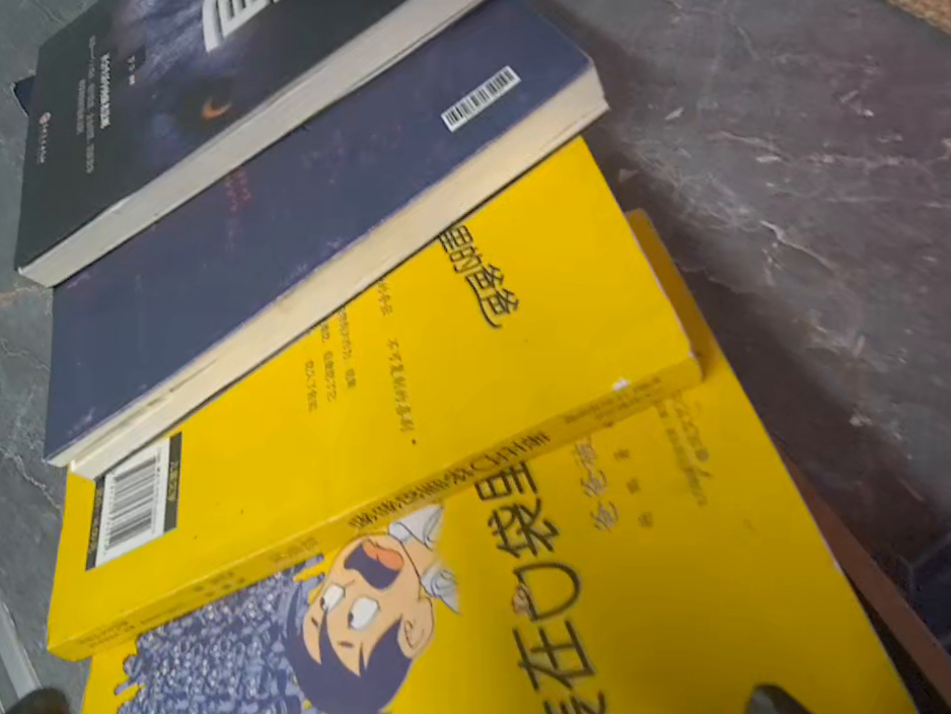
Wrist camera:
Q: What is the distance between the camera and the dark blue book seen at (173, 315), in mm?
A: The camera is 235 mm from the dark blue book seen at (173, 315).
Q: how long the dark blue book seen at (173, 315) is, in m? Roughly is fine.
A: Roughly 0.21 m.
